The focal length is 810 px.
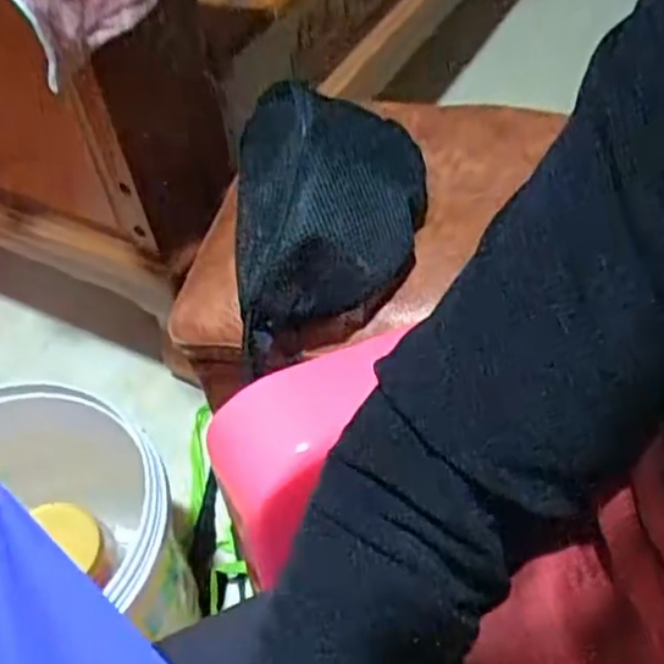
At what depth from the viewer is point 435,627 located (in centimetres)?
29.0

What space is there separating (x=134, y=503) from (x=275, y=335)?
340mm

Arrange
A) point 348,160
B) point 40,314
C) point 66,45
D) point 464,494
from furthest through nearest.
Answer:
point 40,314 → point 66,45 → point 348,160 → point 464,494

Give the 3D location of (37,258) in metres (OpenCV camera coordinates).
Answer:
(-0.328, -0.082, 0.902)

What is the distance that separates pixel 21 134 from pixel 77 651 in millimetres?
570

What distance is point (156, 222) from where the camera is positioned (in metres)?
0.897

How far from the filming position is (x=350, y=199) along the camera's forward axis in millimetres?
569

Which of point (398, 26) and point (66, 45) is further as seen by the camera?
point (398, 26)

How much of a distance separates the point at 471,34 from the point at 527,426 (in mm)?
1165

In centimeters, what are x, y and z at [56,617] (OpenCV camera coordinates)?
(-11.2, 11.6, 32.6)

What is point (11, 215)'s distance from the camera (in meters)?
0.840

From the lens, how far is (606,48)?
0.751 feet

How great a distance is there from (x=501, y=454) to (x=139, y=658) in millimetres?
176

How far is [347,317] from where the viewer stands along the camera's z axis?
1.904 feet

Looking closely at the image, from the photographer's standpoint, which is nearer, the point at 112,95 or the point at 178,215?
the point at 112,95

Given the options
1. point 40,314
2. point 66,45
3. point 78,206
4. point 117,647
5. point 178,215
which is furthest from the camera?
point 40,314

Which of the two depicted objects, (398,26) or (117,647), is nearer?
(117,647)

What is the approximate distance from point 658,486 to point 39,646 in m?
0.246

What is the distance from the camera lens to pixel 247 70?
867 millimetres

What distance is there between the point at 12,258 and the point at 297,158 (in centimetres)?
50.0

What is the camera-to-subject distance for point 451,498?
0.839 feet

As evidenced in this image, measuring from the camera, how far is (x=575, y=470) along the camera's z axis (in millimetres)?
244

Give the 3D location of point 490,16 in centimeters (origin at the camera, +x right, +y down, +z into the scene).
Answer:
(24.7, -49.3, 126.4)
